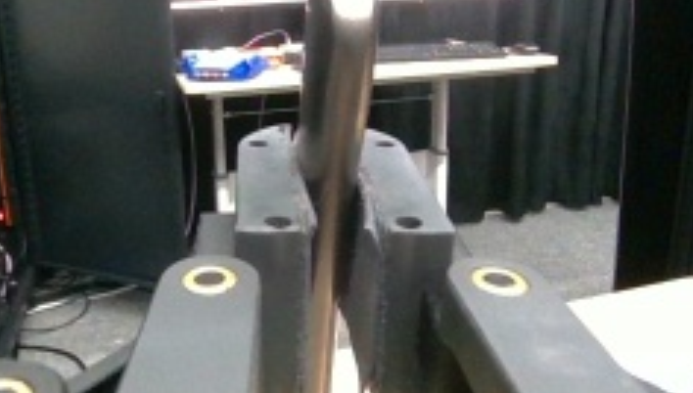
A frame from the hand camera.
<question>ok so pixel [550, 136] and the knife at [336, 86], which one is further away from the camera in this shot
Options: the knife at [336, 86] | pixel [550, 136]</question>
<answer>pixel [550, 136]</answer>
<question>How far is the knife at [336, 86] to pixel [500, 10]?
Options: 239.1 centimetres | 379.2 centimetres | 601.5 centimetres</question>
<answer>239.1 centimetres</answer>
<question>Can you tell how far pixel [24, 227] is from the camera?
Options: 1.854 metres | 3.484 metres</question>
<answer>1.854 metres</answer>
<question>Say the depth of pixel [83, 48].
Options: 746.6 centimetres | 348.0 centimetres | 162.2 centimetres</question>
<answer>162.2 centimetres</answer>
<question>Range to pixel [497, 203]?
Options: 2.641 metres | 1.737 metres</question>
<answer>2.641 metres</answer>
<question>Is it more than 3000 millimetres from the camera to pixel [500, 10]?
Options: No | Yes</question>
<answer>No</answer>
